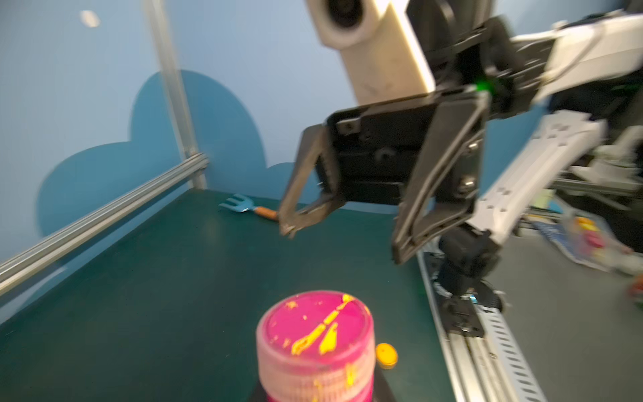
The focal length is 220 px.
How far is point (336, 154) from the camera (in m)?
0.173
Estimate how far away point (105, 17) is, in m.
0.446
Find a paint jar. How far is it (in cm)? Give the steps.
Pixel: (314, 351)
Edges: (256, 346), (375, 346)
Size in the image = 375 − 256 = 119 px
Real size ≈ 3.4 cm
Distance = focal length × real size / size in the image = 220 × 3.4 / 119 = 6.3 cm
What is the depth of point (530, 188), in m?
0.353
